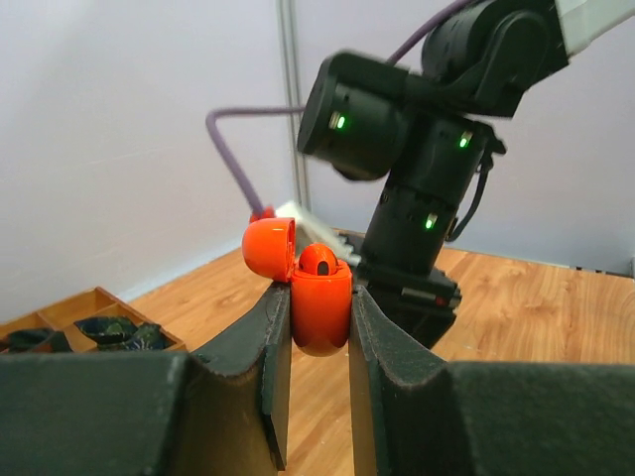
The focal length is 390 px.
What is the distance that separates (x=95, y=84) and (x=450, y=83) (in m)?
0.58

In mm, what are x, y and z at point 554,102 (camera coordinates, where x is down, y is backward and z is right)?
(-242, -669, 402)

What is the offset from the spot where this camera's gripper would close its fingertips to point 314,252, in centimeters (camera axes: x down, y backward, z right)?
(-1.5, 2.2, -0.2)

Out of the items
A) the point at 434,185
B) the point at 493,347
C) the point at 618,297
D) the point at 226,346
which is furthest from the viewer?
the point at 618,297

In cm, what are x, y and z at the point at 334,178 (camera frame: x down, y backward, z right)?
(-16.2, -99.1, 2.8)

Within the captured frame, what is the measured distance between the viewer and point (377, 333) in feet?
0.30

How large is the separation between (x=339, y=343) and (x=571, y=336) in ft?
1.61

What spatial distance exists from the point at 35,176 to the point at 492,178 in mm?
786

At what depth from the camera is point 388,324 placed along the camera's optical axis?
98 mm

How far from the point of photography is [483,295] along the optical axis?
0.60 m

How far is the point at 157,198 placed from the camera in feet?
2.35

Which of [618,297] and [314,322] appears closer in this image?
[314,322]

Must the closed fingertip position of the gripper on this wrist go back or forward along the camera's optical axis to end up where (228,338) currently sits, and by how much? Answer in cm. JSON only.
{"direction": "back", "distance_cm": 6.2}

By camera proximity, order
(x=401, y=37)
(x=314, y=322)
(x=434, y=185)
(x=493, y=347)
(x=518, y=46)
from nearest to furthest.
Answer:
(x=314, y=322) → (x=518, y=46) → (x=434, y=185) → (x=493, y=347) → (x=401, y=37)

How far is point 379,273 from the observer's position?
261 millimetres

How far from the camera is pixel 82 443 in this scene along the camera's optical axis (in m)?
0.03

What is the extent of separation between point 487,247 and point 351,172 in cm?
66.1

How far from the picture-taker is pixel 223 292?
2.216 feet

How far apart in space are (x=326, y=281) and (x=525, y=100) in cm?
72.9

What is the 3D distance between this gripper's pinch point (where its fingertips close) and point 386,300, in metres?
0.13

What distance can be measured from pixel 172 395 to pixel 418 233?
0.799 feet

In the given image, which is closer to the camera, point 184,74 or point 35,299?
point 35,299

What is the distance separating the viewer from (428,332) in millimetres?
299

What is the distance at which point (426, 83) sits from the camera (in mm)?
236

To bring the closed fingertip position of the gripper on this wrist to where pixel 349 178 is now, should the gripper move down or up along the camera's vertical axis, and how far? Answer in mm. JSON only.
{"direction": "up", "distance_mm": 62}

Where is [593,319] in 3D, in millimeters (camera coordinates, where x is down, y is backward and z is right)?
(107, -523, 369)
